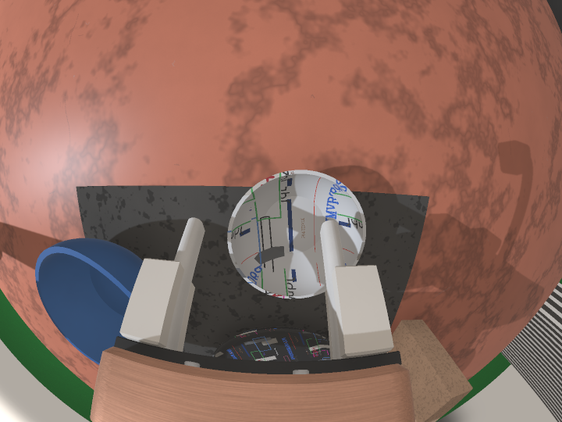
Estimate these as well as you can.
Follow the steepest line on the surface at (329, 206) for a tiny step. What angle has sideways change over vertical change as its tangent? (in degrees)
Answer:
47
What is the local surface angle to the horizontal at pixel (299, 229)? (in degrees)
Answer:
0
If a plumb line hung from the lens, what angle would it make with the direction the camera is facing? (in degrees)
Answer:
17
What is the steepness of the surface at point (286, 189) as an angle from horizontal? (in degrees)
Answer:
43
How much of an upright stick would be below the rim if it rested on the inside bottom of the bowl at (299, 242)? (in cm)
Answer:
3
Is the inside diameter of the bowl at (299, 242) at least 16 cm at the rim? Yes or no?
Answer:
No.
